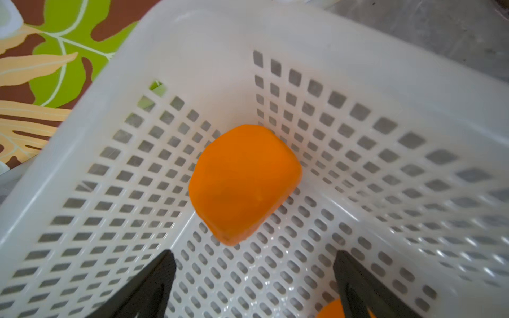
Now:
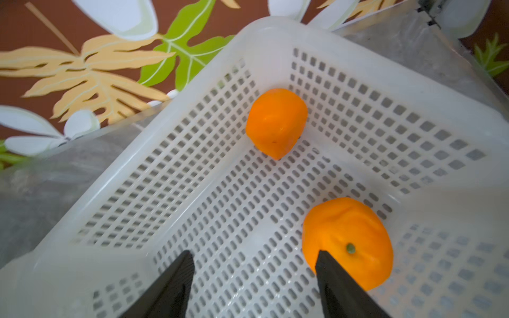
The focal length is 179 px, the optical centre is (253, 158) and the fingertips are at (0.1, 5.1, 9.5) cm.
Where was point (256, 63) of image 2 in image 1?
[187, 83]
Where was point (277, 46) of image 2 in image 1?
[222, 46]
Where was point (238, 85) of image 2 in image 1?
[165, 125]
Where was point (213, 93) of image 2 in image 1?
[121, 139]
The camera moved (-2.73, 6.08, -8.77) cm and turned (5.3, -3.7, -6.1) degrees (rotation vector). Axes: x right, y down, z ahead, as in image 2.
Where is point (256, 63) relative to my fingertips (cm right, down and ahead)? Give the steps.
Match in image 1: (187, 83)
Lens distortion: small
With the camera's turn undone = (187, 83) rotated by (-5.3, 3.7, 6.1) degrees = (209, 97)
Shift in x = 209 - 256 = -47 px
Pixels from centre = 209 - 253 = -44 px
Depth = (focal length * move right - pixels from centre * move ahead) / shift = (179 * (-2.73) - (-44) * (-8.77)) / (-47) = (-488.67 - 385.88) / (-47) = -874.55 / (-47) = 18.6 cm
Right of the camera ~ 0.4 cm
Down from the camera ~ -9.3 cm
From the fingertips = (right, down, depth) - fingertips = (0.4, -9.3, 18.6) - (0.1, 5.1, 9.5) = (0.3, -14.4, 9.1) cm
Would closing now pinch that exact spot? no
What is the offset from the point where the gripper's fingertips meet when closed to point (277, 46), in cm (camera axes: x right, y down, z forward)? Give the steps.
Match in image 1: (222, 46)
Lens distortion: small
With the camera's turn undone = (222, 46) rotated by (-5.3, 3.7, 6.1) degrees = (246, 67)
Shift in x = 246 - 277 = -31 px
Pixels from centre = 246 - 253 = -7 px
Depth = (focal length * move right - pixels from centre * move ahead) / shift = (179 * (-2.73) - (-7) * (-8.77)) / (-31) = (-488.67 - 61.39) / (-31) = -550.06 / (-31) = 17.7 cm
Right of the camera ~ 2.4 cm
Down from the camera ~ -10.4 cm
From the fingertips = (right, down, depth) - fingertips = (2.4, -10.4, 17.7) - (0.1, 5.1, 9.5) = (2.3, -15.5, 8.2) cm
Would closing now pinch that exact spot? no
